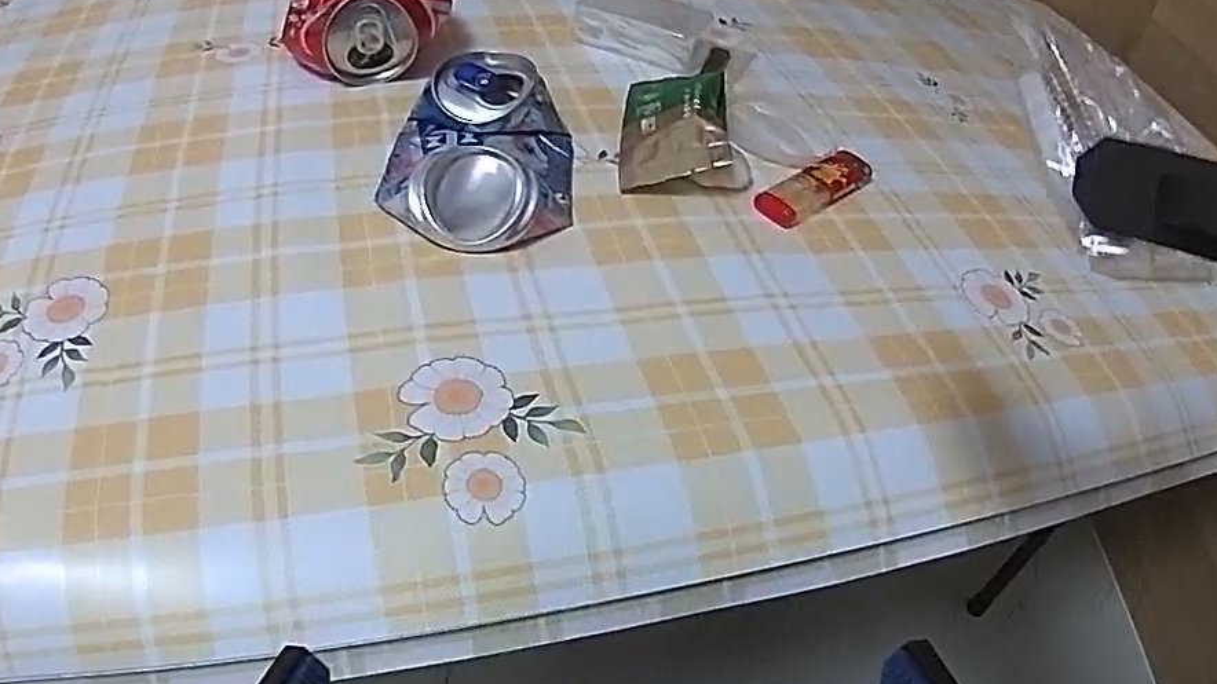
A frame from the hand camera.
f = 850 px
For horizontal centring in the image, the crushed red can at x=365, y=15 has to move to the right.
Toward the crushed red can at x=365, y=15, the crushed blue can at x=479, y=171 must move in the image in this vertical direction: up.
